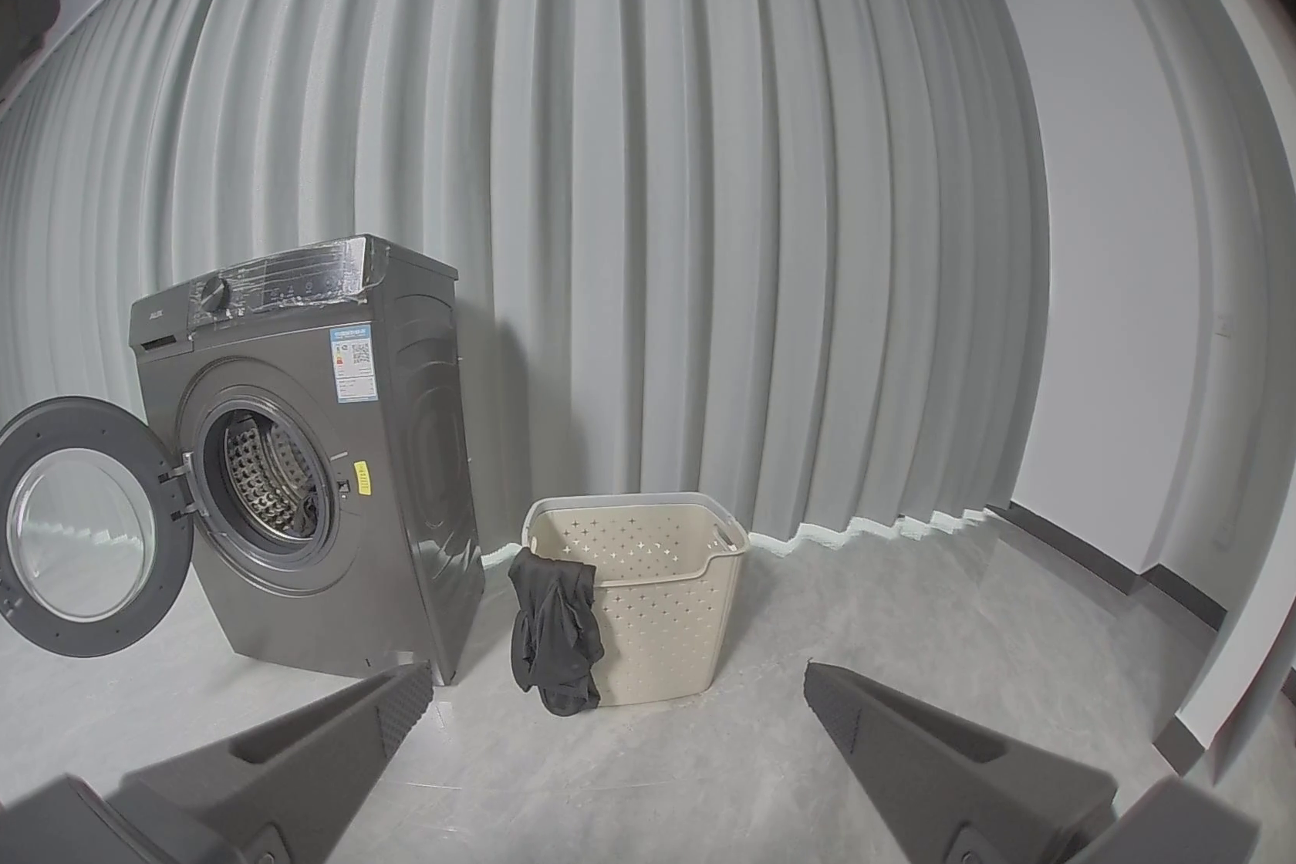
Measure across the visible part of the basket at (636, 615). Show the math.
True span: about 43.0 cm
Edges: (634, 495), (639, 704)
Span in pixels = sqrt((639 - 634)^2 + (704 - 495)^2) = 209 px
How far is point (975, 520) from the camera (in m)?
1.406
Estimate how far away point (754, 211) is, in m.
0.958
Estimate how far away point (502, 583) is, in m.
1.128
